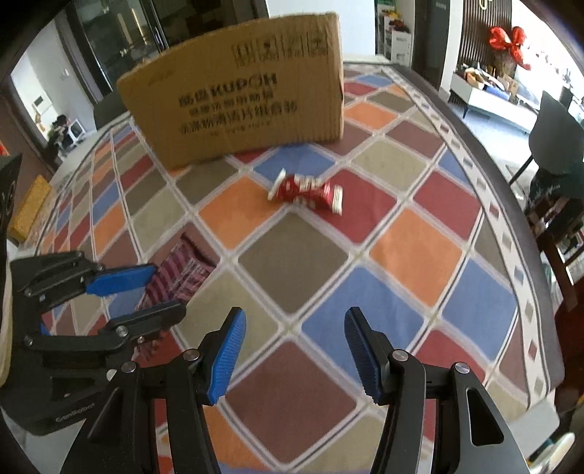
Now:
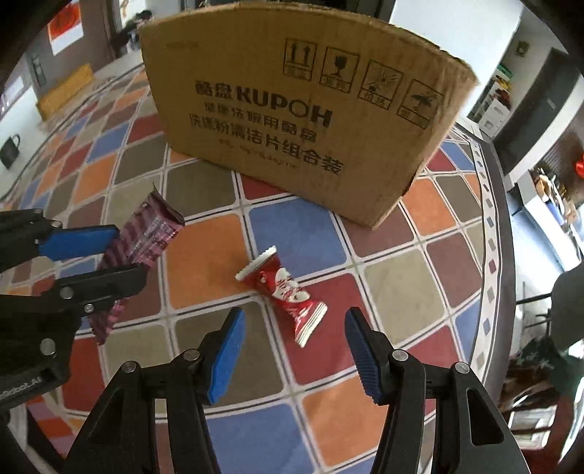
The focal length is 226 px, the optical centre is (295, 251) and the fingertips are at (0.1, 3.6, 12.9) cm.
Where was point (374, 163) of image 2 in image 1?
[314, 89]
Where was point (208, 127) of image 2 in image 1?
[197, 129]
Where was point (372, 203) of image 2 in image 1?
[328, 116]
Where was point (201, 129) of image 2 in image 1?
[192, 134]
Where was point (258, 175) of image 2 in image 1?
[245, 147]
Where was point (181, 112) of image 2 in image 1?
[172, 130]
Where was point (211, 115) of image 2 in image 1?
[196, 118]
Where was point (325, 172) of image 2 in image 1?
[289, 114]
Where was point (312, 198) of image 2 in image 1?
[289, 139]
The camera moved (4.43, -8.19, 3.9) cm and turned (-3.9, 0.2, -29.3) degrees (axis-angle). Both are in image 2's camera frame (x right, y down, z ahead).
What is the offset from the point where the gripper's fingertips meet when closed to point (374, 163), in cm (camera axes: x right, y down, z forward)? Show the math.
In image 1: (314, 89)
Lens distortion: too large to triangulate
Depth by eye ≈ 12.3 cm
Right of the camera ≈ 4.8 cm
Down from the camera ≈ -5.3 cm
From the fingertips = (right, down, depth) - fingertips = (4.8, -5.3, 12.3) - (0.1, 3.6, 12.9) = (4.7, -8.9, -0.6) cm
Between the fingers? no
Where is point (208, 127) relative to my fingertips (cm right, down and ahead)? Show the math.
In image 1: (197, 129)
Lens distortion: too large to triangulate
Depth by eye ≈ 15.4 cm
Right of the camera ≈ -7.1 cm
Down from the camera ≈ -10.1 cm
From the fingertips = (right, down, depth) - fingertips = (-7.1, -10.1, 15.4) - (0.1, 3.6, 12.9) = (-7.2, -13.7, 2.5) cm
Between the fingers? no
